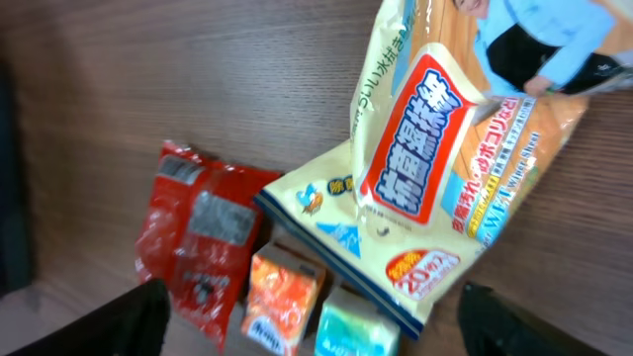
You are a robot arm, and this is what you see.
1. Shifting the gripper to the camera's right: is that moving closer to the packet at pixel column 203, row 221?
No.
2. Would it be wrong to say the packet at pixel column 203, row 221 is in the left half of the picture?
No.
